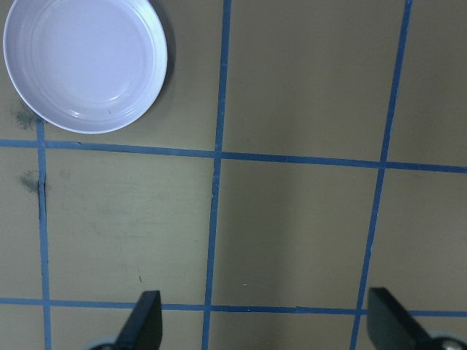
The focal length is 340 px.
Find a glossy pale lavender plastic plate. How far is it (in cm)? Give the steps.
Position in the image: (86, 60)
Endpoints: (6, 66), (166, 66)
Apparent size = 166 - 6 = 160 px
True size ≈ 19.3 cm
Depth = focal length · true size / apparent size = 340 · 19.3 / 160 = 41.0 cm
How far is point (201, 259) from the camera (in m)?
0.503
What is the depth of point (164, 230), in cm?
49.1
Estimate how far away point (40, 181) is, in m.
0.466
